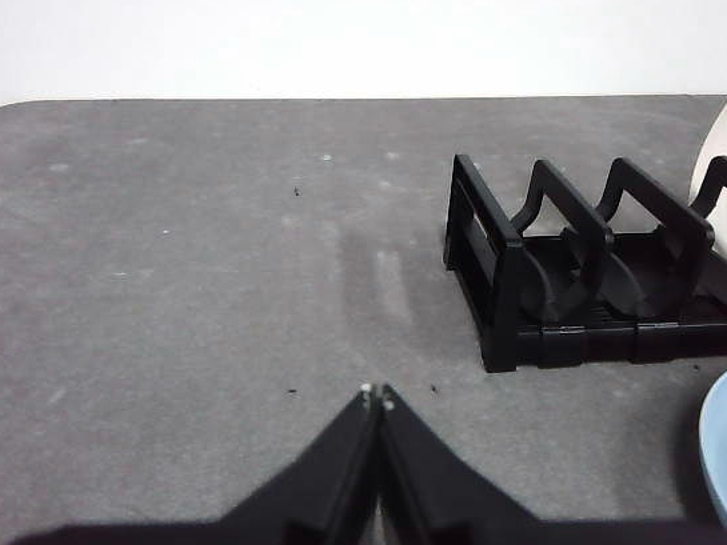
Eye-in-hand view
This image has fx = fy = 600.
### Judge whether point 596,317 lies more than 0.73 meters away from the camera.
Nope.

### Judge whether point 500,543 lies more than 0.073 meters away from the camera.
Nope.

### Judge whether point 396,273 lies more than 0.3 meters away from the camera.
Yep.

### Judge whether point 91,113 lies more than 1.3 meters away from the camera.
Nope.

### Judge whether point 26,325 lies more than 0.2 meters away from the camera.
Yep.

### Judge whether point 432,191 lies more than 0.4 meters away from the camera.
Yep.

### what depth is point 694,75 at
Around 0.788 meters.

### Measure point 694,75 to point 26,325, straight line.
Around 0.814 meters.

